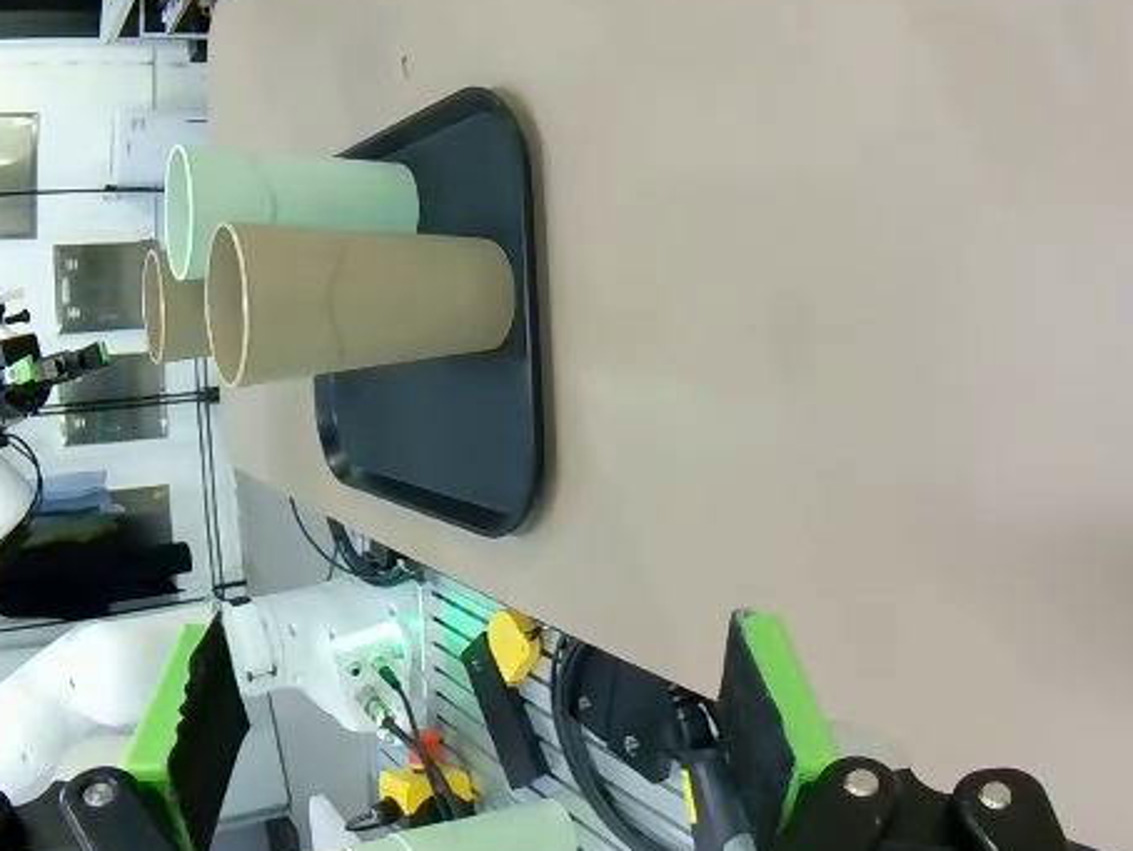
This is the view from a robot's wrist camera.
- the cups near <370, 303>, width
- roughly 2.8 in
- How much does the cups near <370, 303> measure along its longest side?
- 6.8 in or so.
- At what distance from the camera does the cups near <370, 303> appear?
- The camera is 17.9 in from the cups near <370, 303>.
